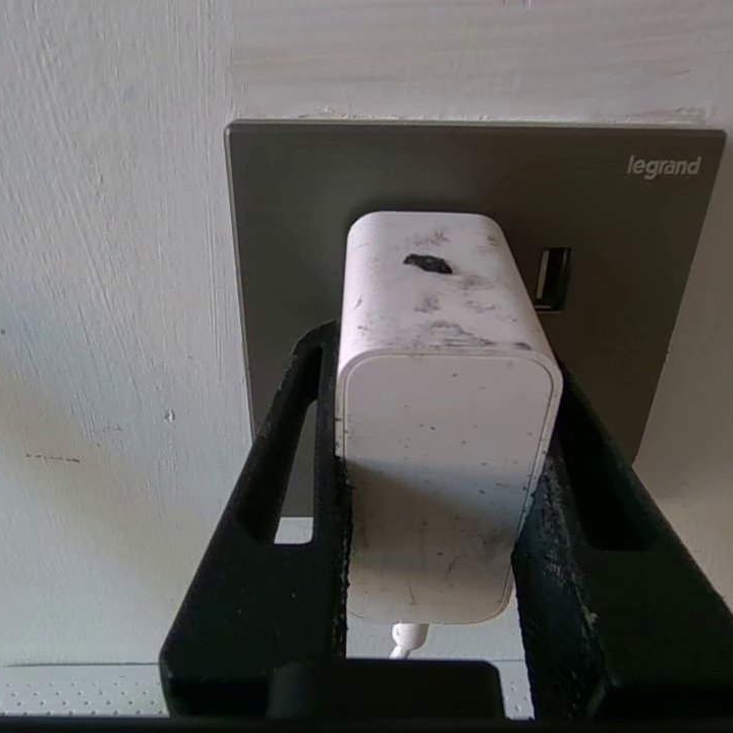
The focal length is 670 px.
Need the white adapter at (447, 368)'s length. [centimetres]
7.2

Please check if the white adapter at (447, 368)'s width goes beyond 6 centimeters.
nope

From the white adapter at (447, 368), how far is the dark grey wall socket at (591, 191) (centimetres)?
5.6

